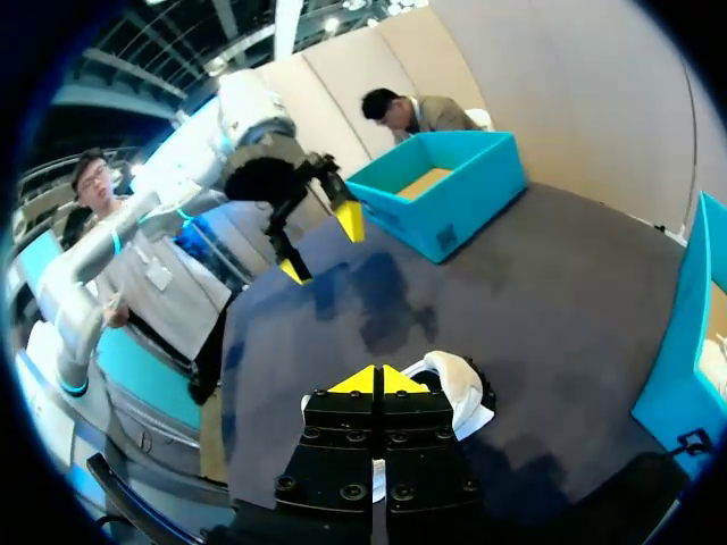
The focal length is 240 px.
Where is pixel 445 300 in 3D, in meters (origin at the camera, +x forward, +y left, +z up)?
(0.378, -0.107, -0.034)

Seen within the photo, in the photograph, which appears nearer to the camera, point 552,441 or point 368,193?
point 552,441

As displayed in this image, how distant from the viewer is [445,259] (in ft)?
1.441

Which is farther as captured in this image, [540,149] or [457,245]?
[540,149]

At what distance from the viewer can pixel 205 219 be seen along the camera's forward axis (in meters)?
1.673

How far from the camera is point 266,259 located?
2070mm

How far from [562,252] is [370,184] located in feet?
1.806

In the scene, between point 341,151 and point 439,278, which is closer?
point 439,278

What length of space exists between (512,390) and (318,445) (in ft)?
0.857

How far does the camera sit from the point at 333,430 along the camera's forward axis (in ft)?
0.231

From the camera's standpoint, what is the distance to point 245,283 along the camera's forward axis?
2004 mm

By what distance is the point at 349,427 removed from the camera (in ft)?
0.237

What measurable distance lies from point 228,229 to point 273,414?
1980 millimetres

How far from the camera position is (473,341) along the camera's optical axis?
30.7 cm

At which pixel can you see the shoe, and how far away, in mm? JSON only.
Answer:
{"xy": [461, 380], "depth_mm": 187}

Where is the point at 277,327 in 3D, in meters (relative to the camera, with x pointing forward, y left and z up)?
(0.569, 0.263, -0.125)

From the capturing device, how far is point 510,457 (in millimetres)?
180

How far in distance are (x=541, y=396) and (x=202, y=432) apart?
2.731m
